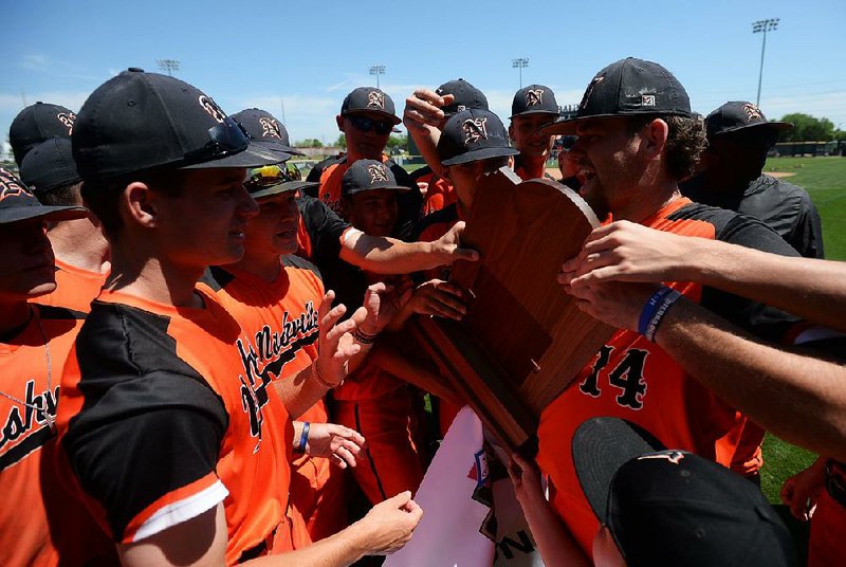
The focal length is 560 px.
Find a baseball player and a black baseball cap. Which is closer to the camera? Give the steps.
Baseball player: at (630, 363), depth ≈ 87.5 cm
Black baseball cap: at (158, 129), depth ≈ 68.2 cm
Depths: 68.2 < 87.5
Answer: black baseball cap
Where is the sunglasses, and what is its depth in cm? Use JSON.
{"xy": [220, 143], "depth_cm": 71.9}
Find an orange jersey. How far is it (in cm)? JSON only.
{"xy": [658, 377], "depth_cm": 85.1}
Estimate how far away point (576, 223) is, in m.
0.68
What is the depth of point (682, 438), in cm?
85.0
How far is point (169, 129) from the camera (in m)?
0.69
